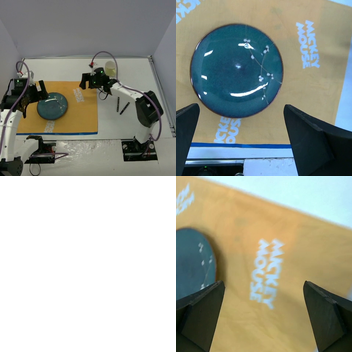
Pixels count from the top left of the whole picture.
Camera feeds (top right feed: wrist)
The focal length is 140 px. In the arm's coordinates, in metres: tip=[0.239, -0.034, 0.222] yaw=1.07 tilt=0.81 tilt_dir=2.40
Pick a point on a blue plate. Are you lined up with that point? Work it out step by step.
Blue plate: at (236, 69)
Going straight down, the gripper lands at: (224, 89)
Gap right in the image ≈ 0.030 m
Gap up in the image ≈ 0.046 m
Image right, in the arm's axes = (cos(yaw), sin(yaw)) = (cos(1.07), sin(1.07)) = (0.480, 0.877)
Image up, in the arm's axes = (-sin(yaw), cos(yaw)) = (-0.877, 0.480)
Move = gap right · image right + gap up · image up = 0.030 · (0.480, 0.877) + 0.046 · (-0.877, 0.480) = (-0.026, 0.048) m
Goal = tip + move = (0.239, -0.034) + (-0.026, 0.048) = (0.213, 0.014) m
Distance to move = √((-0.026)² + 0.048²) = 0.055 m
Lined up (within 0.02 m)? 0.055 ≥ 0.02, so no
